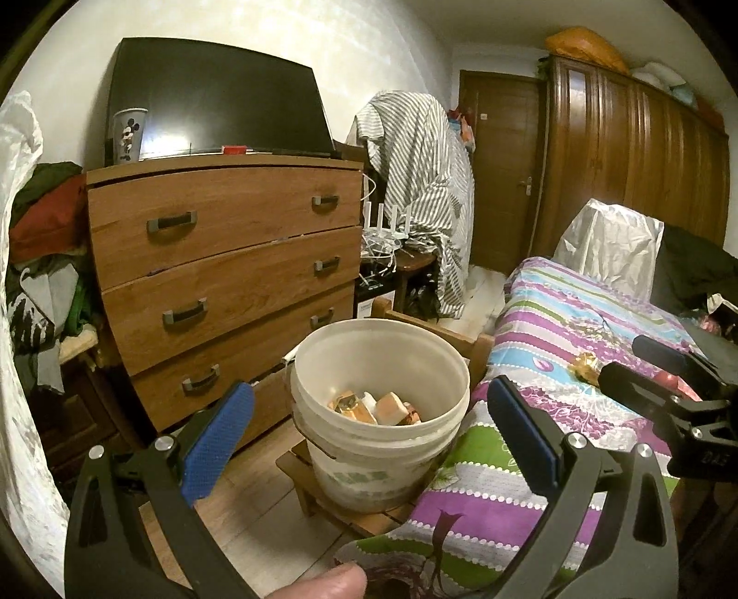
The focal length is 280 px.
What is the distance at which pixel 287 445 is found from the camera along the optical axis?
2.543ft

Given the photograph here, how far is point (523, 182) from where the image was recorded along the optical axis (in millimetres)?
2218

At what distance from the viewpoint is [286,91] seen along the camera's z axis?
31.23 inches

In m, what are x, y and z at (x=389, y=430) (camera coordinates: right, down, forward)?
(0.017, 0.126, 0.264)

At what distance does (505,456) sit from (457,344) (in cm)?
23.9

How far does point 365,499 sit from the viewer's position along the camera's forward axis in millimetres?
351

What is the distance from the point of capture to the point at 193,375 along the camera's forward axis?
21.14 inches

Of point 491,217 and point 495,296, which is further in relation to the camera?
point 491,217

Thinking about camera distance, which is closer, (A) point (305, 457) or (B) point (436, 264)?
(A) point (305, 457)

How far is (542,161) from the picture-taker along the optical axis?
2.041m

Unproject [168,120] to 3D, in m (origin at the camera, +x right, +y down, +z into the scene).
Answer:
(-0.527, -0.477, 0.468)

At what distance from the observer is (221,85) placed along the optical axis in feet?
1.903

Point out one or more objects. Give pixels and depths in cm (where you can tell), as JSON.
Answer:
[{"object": "yellow wrapped snack", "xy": [584, 367], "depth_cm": 39.9}, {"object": "Mickey cup", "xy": [129, 134]}, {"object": "wardrobe", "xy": [637, 161]}, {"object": "TV", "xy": [217, 97], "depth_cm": 57.7}, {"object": "white bucket", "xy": [443, 378], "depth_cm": 42.2}, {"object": "striped cloth", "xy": [415, 184], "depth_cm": 136.1}]

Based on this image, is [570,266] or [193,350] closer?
[193,350]

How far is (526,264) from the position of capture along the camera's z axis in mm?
1121

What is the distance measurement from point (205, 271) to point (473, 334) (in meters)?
1.373

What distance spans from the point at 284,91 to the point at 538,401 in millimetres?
1178

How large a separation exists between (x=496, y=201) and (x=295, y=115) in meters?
2.187
